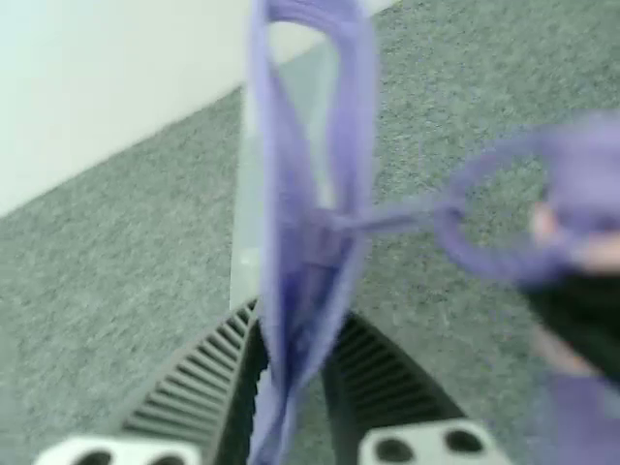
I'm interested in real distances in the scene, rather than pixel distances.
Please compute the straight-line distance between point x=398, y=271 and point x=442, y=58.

27.3 cm

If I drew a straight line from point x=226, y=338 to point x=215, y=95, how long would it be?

39.3 cm

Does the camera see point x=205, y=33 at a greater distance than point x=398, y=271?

yes

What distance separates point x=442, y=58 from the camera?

46.6 cm

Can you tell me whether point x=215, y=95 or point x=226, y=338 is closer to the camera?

point x=226, y=338

